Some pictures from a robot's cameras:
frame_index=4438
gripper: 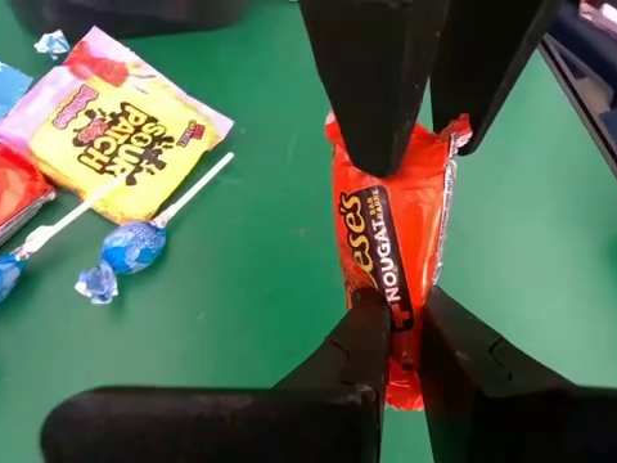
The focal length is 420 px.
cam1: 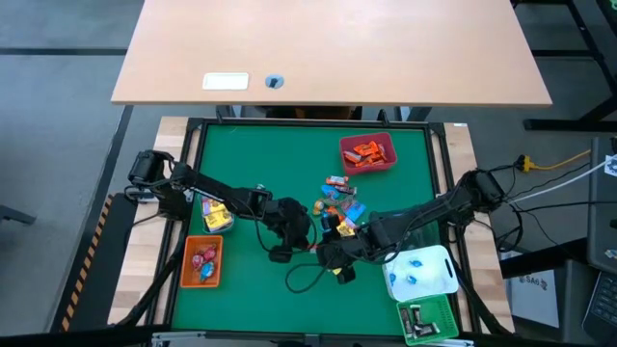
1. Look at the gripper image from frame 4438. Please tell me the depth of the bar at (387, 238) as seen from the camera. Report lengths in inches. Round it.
4
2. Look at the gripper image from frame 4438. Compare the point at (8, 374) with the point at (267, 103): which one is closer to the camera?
point at (8, 374)
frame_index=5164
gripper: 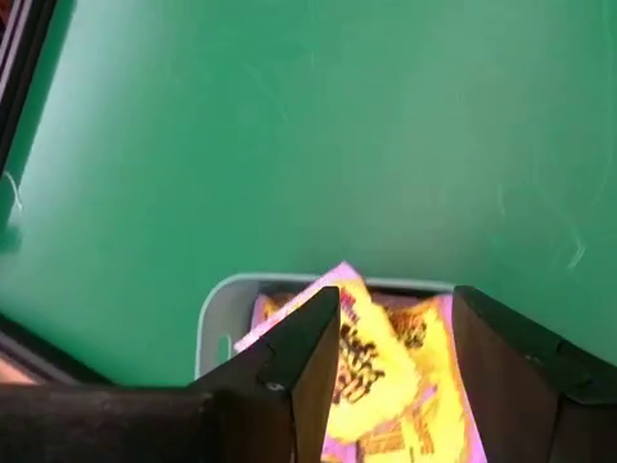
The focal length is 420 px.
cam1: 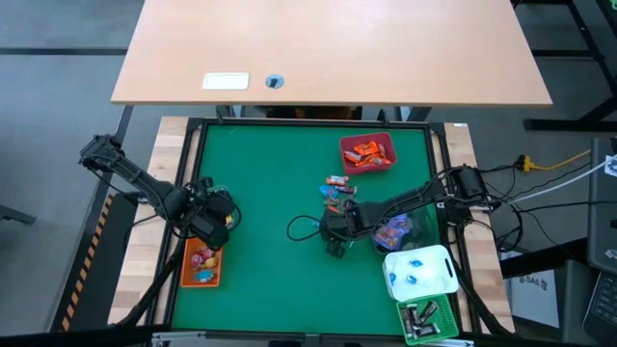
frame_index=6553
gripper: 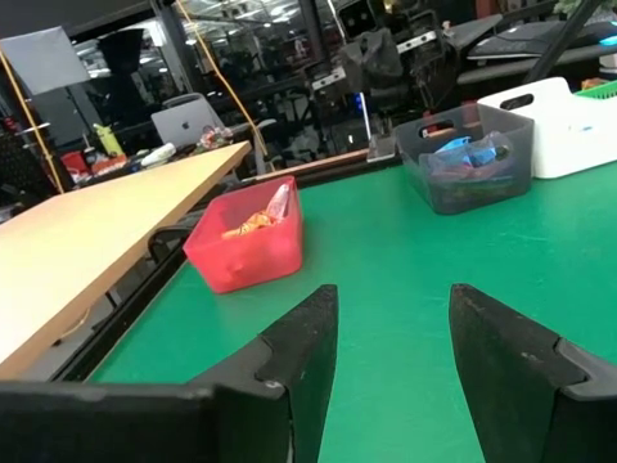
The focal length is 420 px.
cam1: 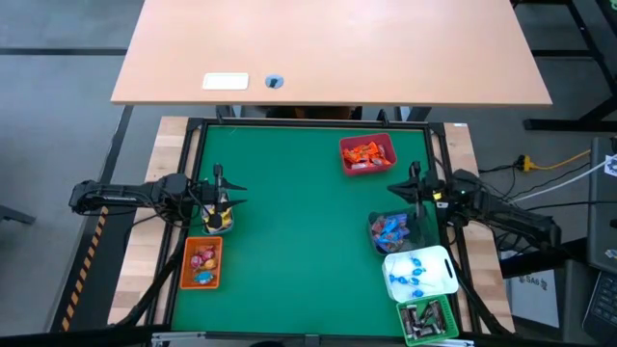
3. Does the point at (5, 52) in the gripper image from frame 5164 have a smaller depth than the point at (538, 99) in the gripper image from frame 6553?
Yes.
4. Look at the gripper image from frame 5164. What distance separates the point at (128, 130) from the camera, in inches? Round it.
13
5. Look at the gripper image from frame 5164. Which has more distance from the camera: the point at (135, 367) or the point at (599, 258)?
point at (135, 367)
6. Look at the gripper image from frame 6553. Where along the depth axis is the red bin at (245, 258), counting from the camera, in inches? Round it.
18
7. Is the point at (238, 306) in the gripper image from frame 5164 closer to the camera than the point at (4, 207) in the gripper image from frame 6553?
Yes.
